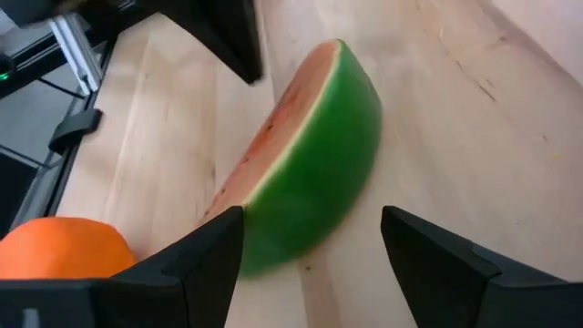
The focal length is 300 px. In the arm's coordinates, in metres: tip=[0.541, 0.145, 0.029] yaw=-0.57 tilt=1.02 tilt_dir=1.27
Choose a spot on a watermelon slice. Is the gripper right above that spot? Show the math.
Watermelon slice: at (305, 156)
Going straight down, the gripper lands at: (344, 245)
Gap right in the image ≈ 0.000 m
Gap up in the image ≈ 0.021 m
Image right, in the arm's axes = (cos(yaw), sin(yaw)) = (cos(-0.57), sin(-0.57)) = (0.842, -0.540)
Image up, in the arm's axes = (-sin(yaw), cos(yaw)) = (0.540, 0.842)
Move = gap right · image right + gap up · image up = 0.000 · (0.842, -0.540) + 0.021 · (0.540, 0.842) = (0.011, 0.018) m
New position = tip + move = (0.541, 0.145) + (0.011, 0.018) = (0.552, 0.163) m
Distance to move = √(0.011² + 0.018²) = 0.021 m
Lined up (within 0.02 m)? 0.021 ≥ 0.02, so no
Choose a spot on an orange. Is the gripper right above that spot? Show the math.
Orange: at (59, 246)
Going straight down, the gripper lands at: (344, 245)
Gap right in the image ≈ -0.118 m
Gap up in the image ≈ -0.002 m
Image right, in the arm's axes = (cos(yaw), sin(yaw)) = (cos(-0.57), sin(-0.57)) = (0.842, -0.540)
Image up, in the arm's axes = (-sin(yaw), cos(yaw)) = (0.540, 0.842)
Move = gap right · image right + gap up · image up = -0.118 · (0.842, -0.540) + (-0.002) · (0.540, 0.842) = (-0.100, 0.062) m
New position = tip + move = (0.541, 0.145) + (-0.100, 0.062) = (0.441, 0.207) m
Distance to move = √((-0.100)² + 0.062²) = 0.118 m
Lined up (within 0.02 m)? 0.118 ≥ 0.02, so no
